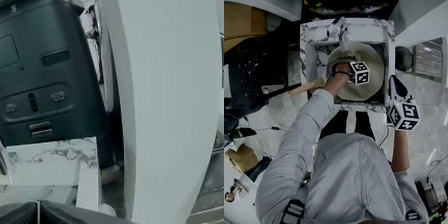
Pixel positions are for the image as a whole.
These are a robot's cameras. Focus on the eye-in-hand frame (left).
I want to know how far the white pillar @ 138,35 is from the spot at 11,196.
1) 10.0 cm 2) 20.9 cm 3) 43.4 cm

3

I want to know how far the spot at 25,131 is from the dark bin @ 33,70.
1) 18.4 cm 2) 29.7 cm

2

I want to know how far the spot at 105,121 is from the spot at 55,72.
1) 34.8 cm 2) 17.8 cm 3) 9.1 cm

1

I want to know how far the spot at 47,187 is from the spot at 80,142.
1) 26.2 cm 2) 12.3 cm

2

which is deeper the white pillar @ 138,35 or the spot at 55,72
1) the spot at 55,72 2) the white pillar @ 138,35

1

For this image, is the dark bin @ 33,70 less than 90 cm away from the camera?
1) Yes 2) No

1

